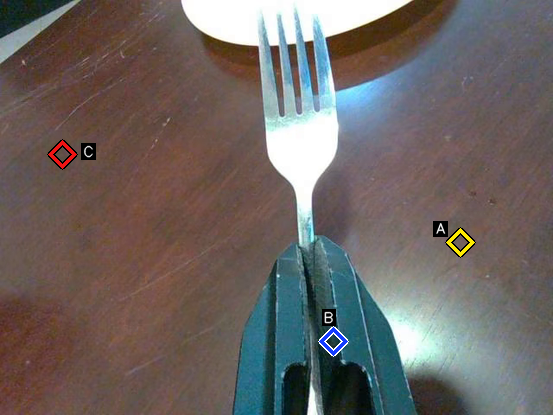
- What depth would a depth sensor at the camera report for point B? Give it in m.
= 0.072
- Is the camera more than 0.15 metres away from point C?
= Yep
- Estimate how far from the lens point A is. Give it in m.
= 0.143
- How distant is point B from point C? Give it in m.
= 0.252
